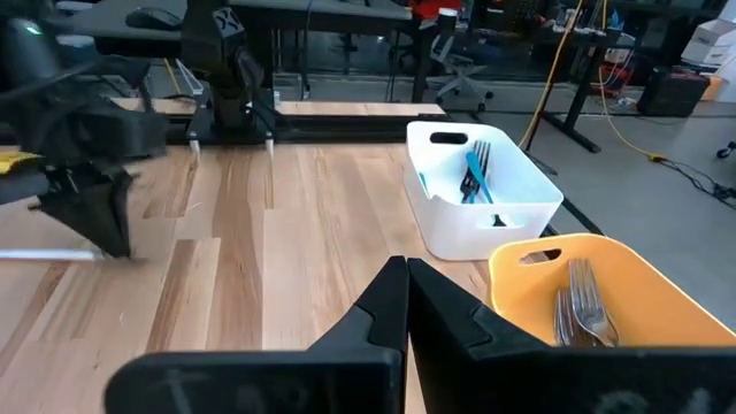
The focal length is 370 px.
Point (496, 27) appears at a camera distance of 2.07 m.
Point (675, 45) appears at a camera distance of 4.28 m.
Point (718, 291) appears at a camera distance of 1.70 m.
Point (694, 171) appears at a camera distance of 2.75 m.
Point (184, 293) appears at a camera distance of 0.34 m.
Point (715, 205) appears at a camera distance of 2.37 m.
